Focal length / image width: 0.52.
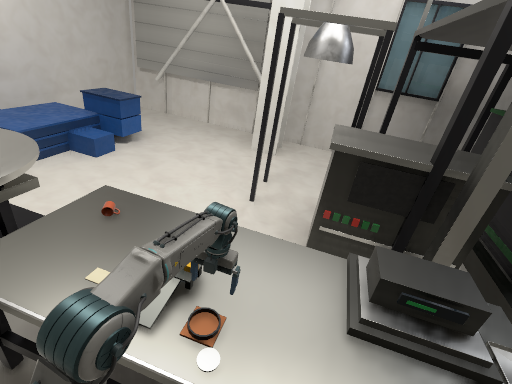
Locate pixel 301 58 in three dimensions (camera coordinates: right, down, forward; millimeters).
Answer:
(948, -2782, 5660)

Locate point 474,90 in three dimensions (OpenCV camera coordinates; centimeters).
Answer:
(149.4, -69.4, 185.7)

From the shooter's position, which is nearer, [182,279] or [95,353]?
[95,353]

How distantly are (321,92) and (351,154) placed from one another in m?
3.977

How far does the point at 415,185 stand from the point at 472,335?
4.215 feet

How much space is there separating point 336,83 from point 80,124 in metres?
4.828

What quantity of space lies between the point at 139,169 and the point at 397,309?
150.03 inches

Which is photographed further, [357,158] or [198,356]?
[357,158]

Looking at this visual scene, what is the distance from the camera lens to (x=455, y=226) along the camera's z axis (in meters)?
1.899

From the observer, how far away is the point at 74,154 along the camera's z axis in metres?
4.211

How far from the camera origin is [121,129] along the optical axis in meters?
4.656

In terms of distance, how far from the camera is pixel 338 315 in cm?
133.3

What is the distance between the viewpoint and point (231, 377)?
101.6 centimetres

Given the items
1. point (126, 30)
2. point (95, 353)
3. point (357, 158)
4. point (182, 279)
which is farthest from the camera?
point (126, 30)

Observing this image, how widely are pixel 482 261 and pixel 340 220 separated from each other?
1697 mm

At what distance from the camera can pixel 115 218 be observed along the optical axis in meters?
1.740

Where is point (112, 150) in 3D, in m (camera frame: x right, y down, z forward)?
(-2.378, -0.688, 4.501)

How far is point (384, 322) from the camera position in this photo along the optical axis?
122.7cm

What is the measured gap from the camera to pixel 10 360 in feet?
5.162

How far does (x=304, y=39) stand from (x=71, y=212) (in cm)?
540.8

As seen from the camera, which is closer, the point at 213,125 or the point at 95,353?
the point at 95,353

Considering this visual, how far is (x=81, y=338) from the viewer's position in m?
0.339

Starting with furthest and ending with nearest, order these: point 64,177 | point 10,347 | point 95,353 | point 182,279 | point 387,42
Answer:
point 64,177, point 387,42, point 10,347, point 182,279, point 95,353
